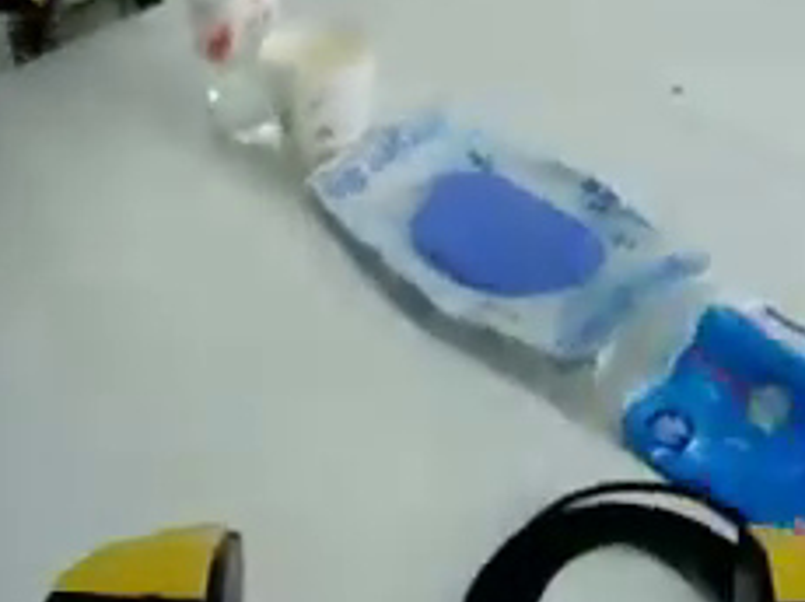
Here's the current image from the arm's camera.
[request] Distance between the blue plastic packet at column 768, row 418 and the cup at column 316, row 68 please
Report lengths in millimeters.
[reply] 292 millimeters
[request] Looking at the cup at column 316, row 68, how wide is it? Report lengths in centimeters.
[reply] 6.1 centimeters
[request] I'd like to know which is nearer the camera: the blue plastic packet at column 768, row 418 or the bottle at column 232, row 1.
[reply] the blue plastic packet
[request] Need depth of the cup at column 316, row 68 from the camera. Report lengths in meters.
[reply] 0.402 meters
